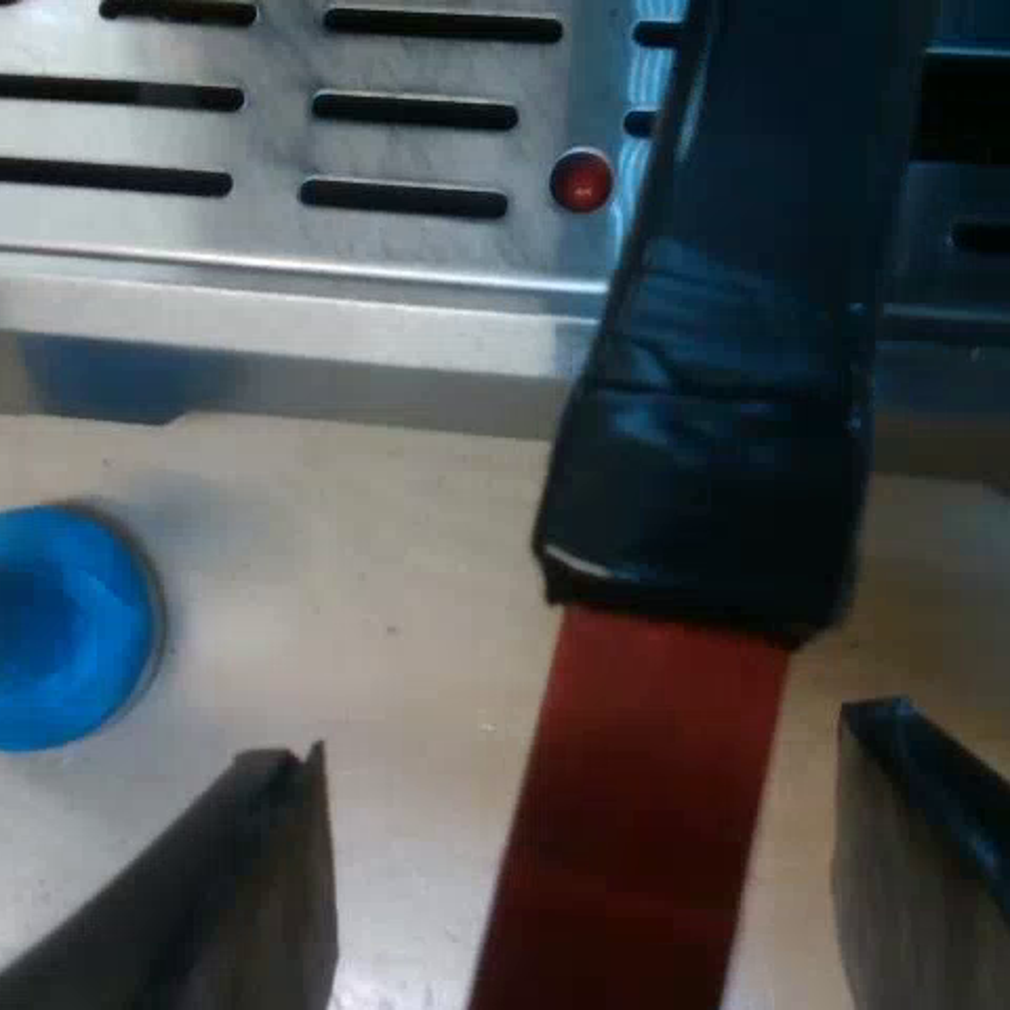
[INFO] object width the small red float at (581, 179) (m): 0.011
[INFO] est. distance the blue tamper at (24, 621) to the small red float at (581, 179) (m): 0.132
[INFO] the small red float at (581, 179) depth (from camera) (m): 0.219
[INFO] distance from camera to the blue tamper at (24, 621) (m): 0.243
